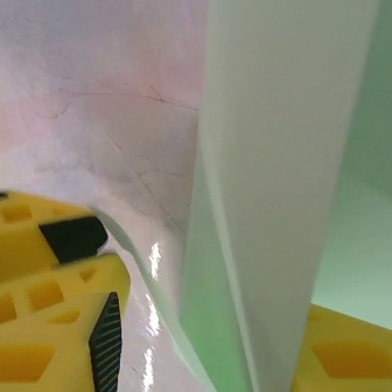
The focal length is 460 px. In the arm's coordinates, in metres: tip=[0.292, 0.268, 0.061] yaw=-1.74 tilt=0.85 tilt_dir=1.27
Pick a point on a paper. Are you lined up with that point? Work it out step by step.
Paper: at (297, 94)
Going straight down, the gripper lands at: (322, 226)
Error right in the image ≈ -0.008 m
Error up in the image ≈ 0.036 m
Image right, in the arm's axes = (cos(yaw), sin(yaw)) = (cos(-1.74), sin(-1.74)) = (-0.168, -0.986)
Image up, in the arm's axes = (-sin(yaw), cos(yaw)) = (0.986, -0.168)
Move = error right × image right + error up × image up = -0.008 × (-0.168, -0.986) + 0.036 × (0.986, -0.168) = (0.037, 0.002) m
Target = tip + move = (0.292, 0.268) + (0.037, 0.002) = (0.329, 0.270) m
Distance to move = √(0.037² + 0.002²) = 0.037 m
Lined up (within 0.02 m)? 0.037 ≥ 0.02, so no
